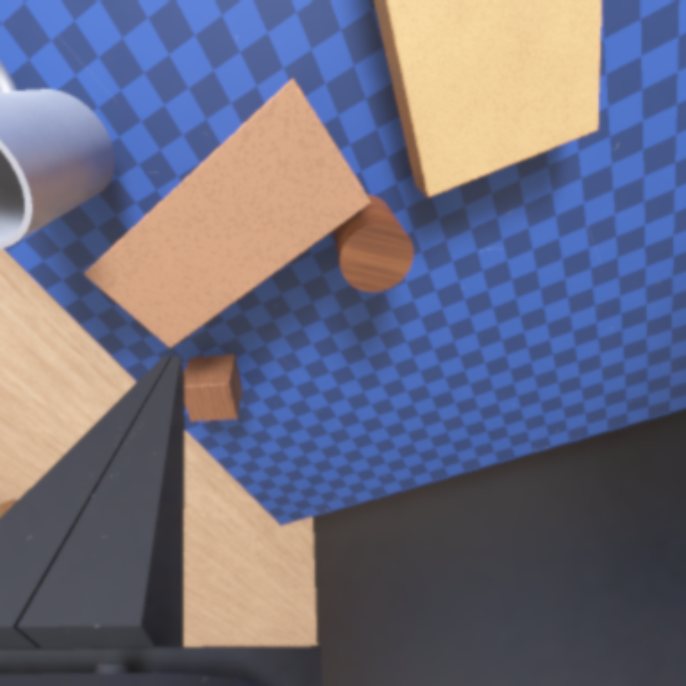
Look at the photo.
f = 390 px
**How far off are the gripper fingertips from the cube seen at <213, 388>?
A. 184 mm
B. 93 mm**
A

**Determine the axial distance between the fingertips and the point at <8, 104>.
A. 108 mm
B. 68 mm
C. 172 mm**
A

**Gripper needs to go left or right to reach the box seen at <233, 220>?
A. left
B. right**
B

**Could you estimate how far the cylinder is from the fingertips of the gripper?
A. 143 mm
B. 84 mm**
A

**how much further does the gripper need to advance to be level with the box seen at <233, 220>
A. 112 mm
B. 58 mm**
A

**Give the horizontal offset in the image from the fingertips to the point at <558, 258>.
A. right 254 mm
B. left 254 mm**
A

